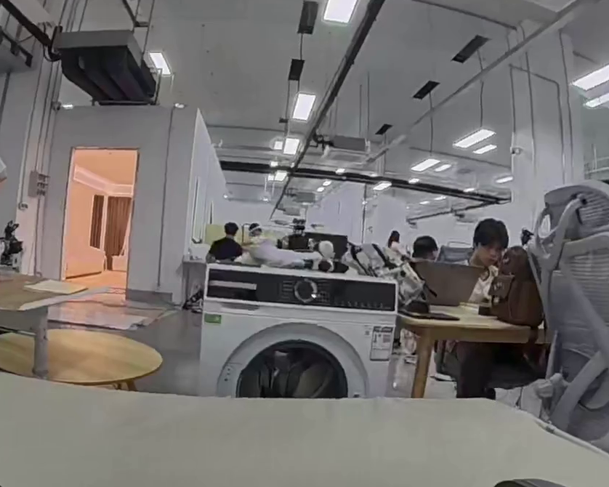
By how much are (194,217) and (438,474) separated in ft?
20.630

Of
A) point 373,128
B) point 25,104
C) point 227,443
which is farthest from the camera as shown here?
point 373,128

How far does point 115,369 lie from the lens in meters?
1.391

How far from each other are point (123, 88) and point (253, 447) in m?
5.878

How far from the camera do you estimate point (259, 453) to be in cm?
60.4

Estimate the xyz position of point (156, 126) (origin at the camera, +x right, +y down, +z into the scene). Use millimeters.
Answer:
(-2202, -1831, 5887)

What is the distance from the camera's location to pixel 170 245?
5.928 metres

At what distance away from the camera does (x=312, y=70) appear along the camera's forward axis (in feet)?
25.932

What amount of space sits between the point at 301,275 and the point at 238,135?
7282mm

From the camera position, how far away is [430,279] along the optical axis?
161.1 centimetres

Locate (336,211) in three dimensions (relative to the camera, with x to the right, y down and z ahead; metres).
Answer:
(0.629, -0.612, 7.981)

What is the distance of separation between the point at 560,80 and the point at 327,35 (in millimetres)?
4197

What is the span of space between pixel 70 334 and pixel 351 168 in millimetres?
7185

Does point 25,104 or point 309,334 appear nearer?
point 309,334

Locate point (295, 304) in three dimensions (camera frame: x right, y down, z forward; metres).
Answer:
(-0.025, 0.178, 1.193)

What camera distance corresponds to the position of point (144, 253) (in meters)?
5.854

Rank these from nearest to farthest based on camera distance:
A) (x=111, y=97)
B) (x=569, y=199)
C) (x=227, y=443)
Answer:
(x=227, y=443) < (x=569, y=199) < (x=111, y=97)

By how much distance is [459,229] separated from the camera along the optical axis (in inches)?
329.94

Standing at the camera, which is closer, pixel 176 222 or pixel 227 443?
pixel 227 443

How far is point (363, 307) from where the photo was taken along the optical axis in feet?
4.025

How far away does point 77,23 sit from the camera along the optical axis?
518.9cm

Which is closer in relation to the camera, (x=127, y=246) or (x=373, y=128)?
(x=127, y=246)

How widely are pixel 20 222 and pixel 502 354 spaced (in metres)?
5.922
